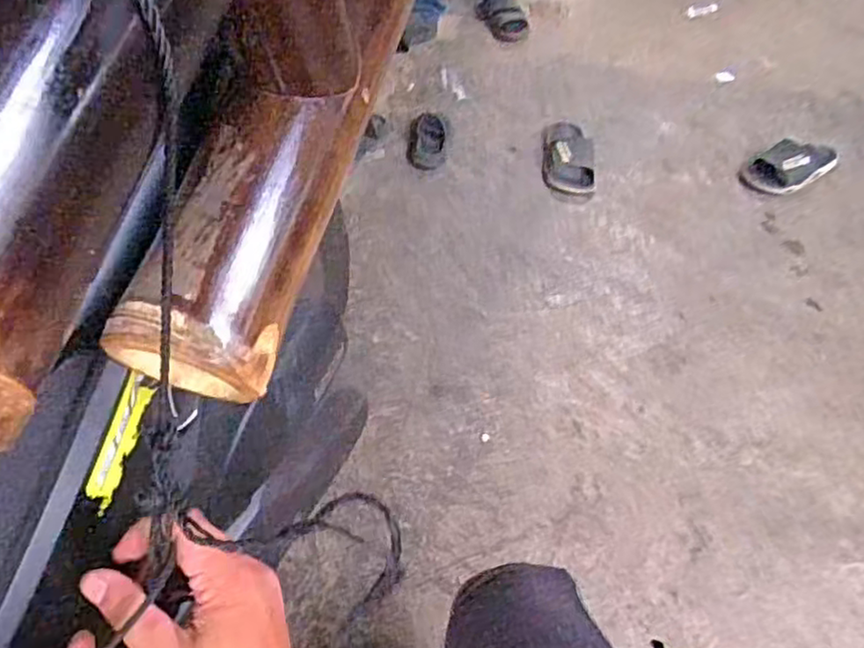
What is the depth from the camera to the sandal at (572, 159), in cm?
154.0
